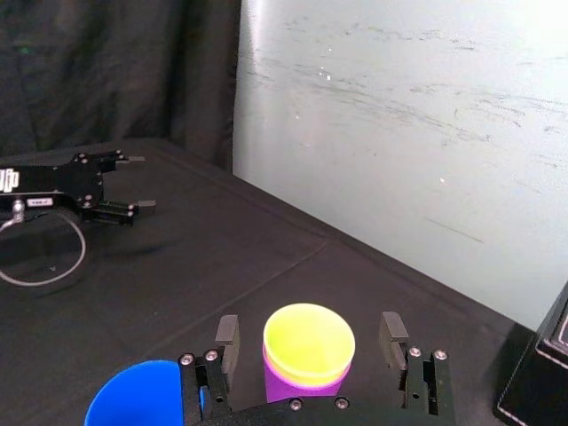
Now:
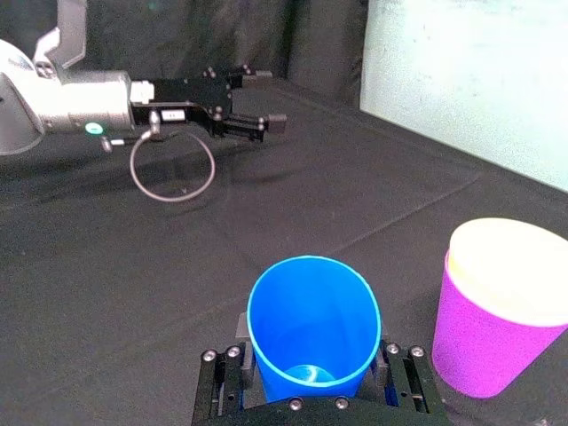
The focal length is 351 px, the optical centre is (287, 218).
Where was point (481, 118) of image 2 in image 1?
[339, 181]
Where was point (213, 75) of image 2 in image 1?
[84, 161]
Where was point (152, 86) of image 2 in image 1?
[16, 173]
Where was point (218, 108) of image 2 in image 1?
[88, 196]
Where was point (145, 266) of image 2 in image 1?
[1, 358]
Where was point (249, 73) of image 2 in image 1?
[122, 158]
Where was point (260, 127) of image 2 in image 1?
[129, 213]
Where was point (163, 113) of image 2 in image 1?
[29, 200]
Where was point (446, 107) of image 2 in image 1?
[313, 170]
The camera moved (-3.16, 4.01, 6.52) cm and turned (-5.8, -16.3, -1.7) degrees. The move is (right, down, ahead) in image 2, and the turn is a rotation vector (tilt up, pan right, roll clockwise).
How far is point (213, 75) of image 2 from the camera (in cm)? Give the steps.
Match in image 1: (84, 161)
Lens distortion: small
With the camera's turn undone = (84, 161) rotated by (5.8, 16.3, 1.7) degrees = (201, 128)
Parallax in y = 128 - 75 = 53 px
Pixels from centre = 128 - 218 = -90 px
Depth = (focal length × move down - pixels from centre × move ahead) / parallax = (351 × 4.01 - (-90) × 6.52) / 53 = (1407.51 - (-586.8)) / 53 = 1994.31 / 53 = 37.6 cm
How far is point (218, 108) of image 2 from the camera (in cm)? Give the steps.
Match in image 1: (88, 196)
Lens distortion: small
With the camera's turn undone = (88, 196) rotated by (5.8, 16.3, 1.7) degrees = (204, 160)
Parallax in y = 160 - 108 = 52 px
Pixels from centre = 160 - 218 = -58 px
Depth = (focal length × move down - pixels from centre × move ahead) / parallax = (351 × 4.01 - (-58) × 6.52) / 52 = (1407.51 - (-378.16)) / 52 = 1785.67 / 52 = 34.3 cm
